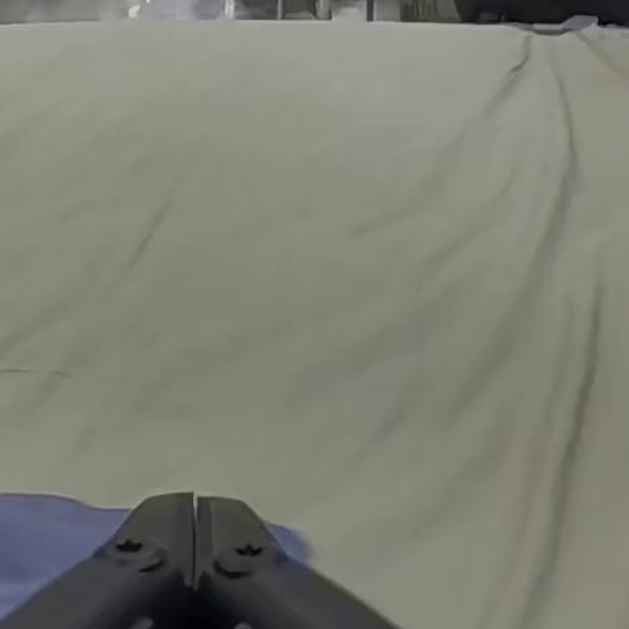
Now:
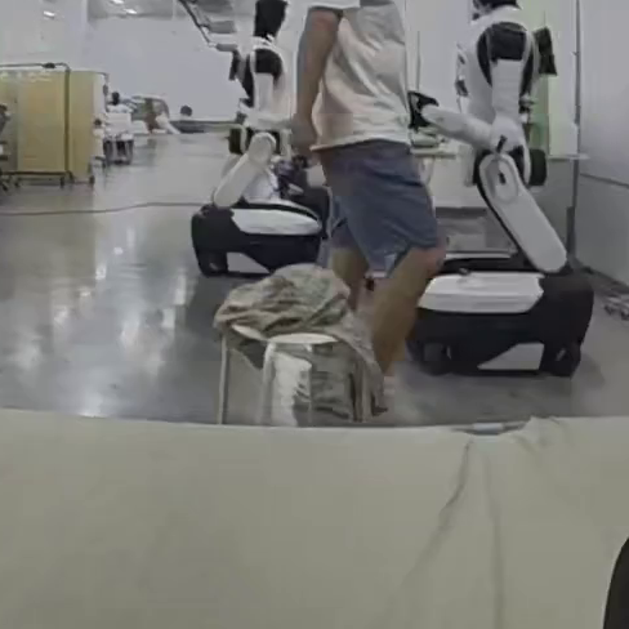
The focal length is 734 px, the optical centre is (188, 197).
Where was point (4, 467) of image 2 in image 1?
[67, 56]
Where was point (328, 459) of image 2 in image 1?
[390, 39]
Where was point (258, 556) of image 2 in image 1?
[326, 98]
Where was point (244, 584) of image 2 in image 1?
[314, 115]
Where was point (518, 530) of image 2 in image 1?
[583, 91]
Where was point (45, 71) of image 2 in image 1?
out of view
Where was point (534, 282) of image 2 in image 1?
out of view
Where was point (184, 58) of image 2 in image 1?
out of view
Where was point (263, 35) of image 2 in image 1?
out of view
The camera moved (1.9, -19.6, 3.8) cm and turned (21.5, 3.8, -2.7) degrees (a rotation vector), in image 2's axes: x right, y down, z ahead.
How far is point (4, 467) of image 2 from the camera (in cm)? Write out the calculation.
Same point in image 1: (67, 56)
Lens distortion: too large to triangulate
Estimated depth ≈ 93.7 cm
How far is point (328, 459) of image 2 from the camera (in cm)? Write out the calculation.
Same point in image 1: (390, 39)
Lens distortion: too large to triangulate
Estimated depth ≈ 97.5 cm
